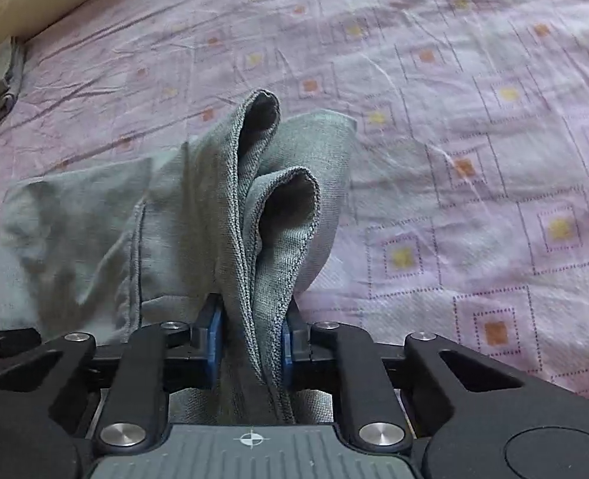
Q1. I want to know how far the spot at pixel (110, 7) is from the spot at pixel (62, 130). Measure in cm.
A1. around 21.7 centimetres

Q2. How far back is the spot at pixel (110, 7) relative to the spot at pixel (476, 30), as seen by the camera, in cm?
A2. around 24.8 centimetres

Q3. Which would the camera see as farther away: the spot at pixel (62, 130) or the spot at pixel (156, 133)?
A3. the spot at pixel (62, 130)

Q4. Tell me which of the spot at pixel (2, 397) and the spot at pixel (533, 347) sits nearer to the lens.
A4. the spot at pixel (2, 397)

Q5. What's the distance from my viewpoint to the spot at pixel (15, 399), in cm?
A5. around 6.0 centimetres

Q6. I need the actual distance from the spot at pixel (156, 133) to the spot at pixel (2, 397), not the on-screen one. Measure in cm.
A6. around 30.0 centimetres

